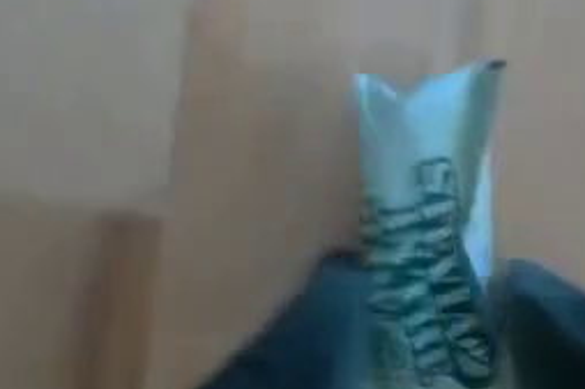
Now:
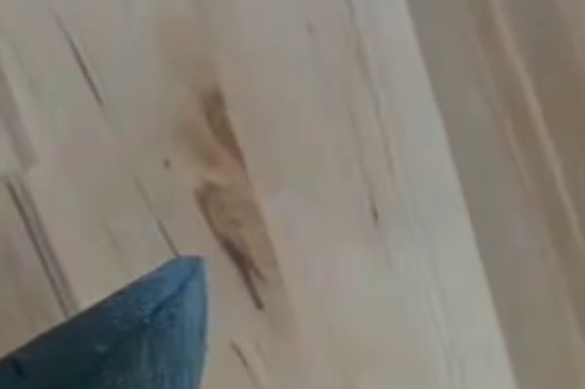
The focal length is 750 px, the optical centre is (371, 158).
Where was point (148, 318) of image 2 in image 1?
on the gripper
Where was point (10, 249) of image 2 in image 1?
out of view
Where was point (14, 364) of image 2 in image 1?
on the gripper
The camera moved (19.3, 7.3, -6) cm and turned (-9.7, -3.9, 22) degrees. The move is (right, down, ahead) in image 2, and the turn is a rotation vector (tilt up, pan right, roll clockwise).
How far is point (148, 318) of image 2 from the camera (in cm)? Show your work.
In image 1: it moves with the camera, so can't triangulate
Estimated depth: about 8.4 cm
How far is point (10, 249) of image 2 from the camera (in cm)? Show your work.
In image 1: out of view, so can't triangulate
Estimated depth: about 17.0 cm
